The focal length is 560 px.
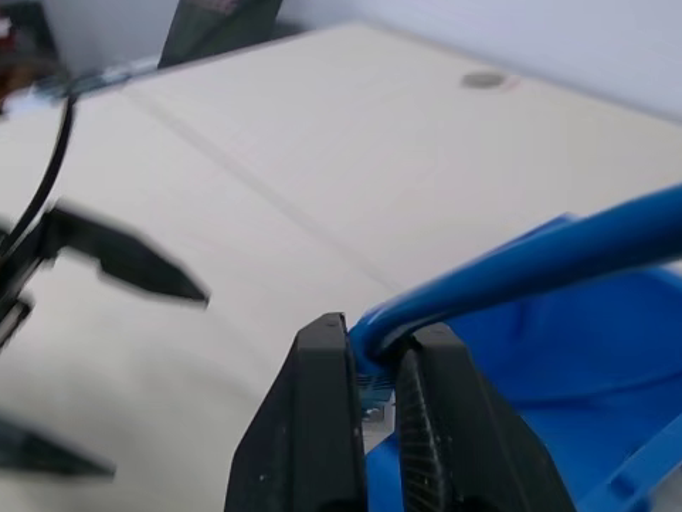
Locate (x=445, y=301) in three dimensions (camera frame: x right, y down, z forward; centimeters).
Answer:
(1.3, 0.6, 6.8)

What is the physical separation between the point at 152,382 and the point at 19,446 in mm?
142

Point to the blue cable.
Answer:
[601, 241]

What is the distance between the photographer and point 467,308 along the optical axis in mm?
66

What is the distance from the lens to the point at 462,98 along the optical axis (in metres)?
0.638

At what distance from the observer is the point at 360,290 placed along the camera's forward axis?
14.87 inches

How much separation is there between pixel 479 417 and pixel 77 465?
15.3cm

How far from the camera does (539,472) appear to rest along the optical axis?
0.063m

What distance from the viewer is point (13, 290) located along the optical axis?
196 mm

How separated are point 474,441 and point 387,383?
1.08 inches

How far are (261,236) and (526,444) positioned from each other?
376 mm

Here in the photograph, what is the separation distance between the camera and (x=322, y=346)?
0.255 feet

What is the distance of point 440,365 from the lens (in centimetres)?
7.5

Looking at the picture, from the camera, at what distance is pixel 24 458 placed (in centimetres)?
16.3

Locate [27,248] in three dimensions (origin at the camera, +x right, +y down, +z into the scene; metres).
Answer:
(-0.120, -0.003, 0.205)
